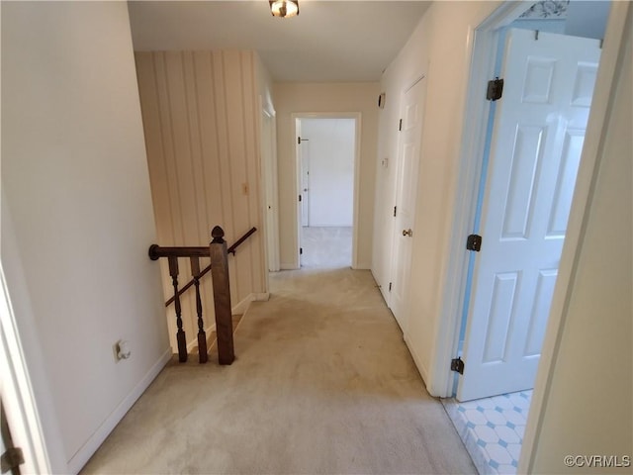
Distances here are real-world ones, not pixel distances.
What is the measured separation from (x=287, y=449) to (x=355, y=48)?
2866 millimetres

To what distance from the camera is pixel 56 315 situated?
3.76 ft

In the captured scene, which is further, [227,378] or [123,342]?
[227,378]

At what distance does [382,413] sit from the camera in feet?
5.18

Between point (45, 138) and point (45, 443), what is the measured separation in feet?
3.88

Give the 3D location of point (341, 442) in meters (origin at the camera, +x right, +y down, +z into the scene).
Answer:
(0.12, 1.01, 1.41)

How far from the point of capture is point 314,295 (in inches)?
123

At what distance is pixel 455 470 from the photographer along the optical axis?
1280 millimetres

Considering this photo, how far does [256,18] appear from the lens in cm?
193

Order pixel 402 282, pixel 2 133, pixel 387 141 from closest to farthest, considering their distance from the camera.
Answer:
1. pixel 2 133
2. pixel 402 282
3. pixel 387 141

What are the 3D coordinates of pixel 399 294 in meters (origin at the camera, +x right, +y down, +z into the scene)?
(0.73, 0.50, 2.52)

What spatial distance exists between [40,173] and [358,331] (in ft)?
7.25

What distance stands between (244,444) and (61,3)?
2.09 metres

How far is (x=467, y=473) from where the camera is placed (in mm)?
1269

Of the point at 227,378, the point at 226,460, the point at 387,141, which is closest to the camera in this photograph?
the point at 226,460

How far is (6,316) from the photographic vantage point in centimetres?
96

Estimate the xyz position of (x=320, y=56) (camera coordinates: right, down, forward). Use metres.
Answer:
(0.04, -1.65, 2.59)

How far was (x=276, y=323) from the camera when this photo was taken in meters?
2.56

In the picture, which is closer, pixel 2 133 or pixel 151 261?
pixel 2 133

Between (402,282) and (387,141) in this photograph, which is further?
(387,141)

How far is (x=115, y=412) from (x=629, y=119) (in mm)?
2260

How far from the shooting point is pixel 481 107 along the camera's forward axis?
4.30 feet

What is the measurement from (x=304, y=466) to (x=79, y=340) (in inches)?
45.1
